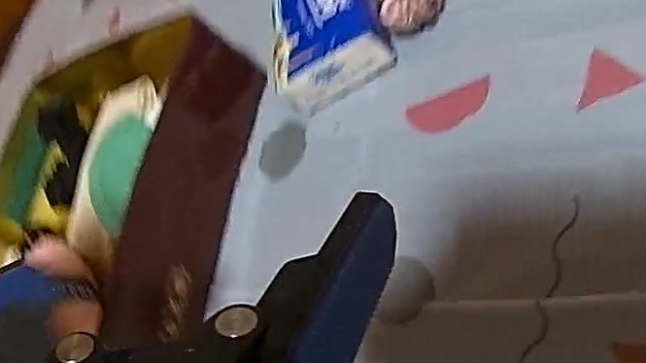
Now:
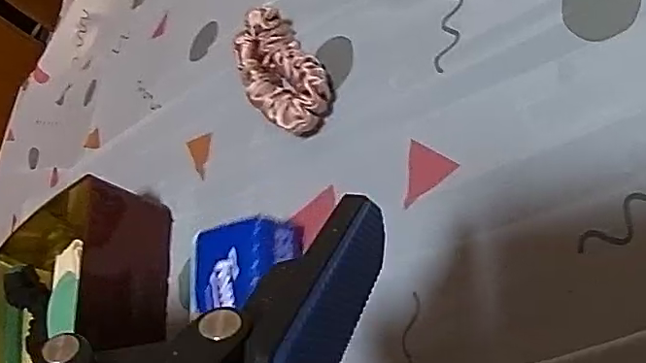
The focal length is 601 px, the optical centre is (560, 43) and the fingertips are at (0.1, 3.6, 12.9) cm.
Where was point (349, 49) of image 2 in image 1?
out of view
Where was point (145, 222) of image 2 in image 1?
[234, 75]
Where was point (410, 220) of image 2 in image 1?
[580, 124]
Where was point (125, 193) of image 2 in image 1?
[218, 41]
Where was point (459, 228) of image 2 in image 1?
[636, 139]
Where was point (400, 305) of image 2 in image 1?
[556, 207]
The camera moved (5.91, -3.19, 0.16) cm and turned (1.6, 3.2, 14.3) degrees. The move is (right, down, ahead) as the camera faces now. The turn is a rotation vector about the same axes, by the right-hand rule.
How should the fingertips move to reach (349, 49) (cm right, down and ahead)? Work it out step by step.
Same point in image 1: out of view, so can't triangulate
Depth ≈ 27.1 cm
Right of the camera ≈ -10.0 cm
Down from the camera ≈ 0.3 cm
From the fingertips = (right, down, depth) − fingertips = (-10.0, 0.3, 27.1) − (0.1, 3.6, 12.9) = (-10.1, -3.3, 14.2) cm
If I closed now, would that point be between the fingertips? no
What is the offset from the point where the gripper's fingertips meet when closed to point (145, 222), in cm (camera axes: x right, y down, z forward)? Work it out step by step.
Same point in image 1: (234, 75)
Lens distortion: too large to triangulate
Depth ≈ 25.6 cm
Right of the camera ≈ -22.4 cm
Down from the camera ≈ 9.7 cm
From the fingertips = (right, down, depth) − fingertips = (-22.4, 9.7, 25.6) − (0.1, 3.6, 12.9) = (-22.5, 6.1, 12.7) cm
If I closed now, would that point be between the fingertips? no
